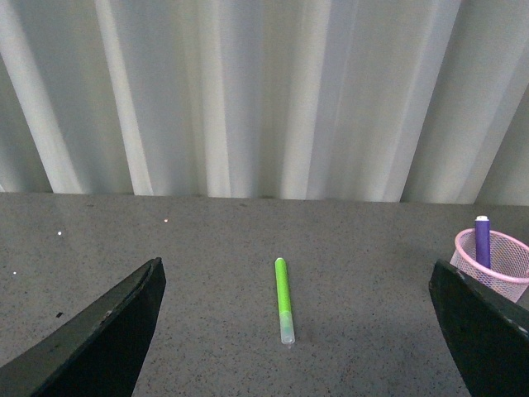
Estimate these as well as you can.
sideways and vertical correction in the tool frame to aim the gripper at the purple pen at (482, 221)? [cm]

To line the gripper up with the purple pen at (482, 221) in its own frame, it should move 26.5 centimeters to the right and 15.5 centimeters down.

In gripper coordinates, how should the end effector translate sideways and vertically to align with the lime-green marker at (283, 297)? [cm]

In the tool frame, pointing the fingers straight at the lime-green marker at (283, 297) calls for a shift of 1.7 centimeters to the right and 24.8 centimeters down.

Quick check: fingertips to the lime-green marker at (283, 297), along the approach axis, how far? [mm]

Roughly 231 millimeters.

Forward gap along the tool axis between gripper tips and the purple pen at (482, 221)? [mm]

Something like 266 millimeters.

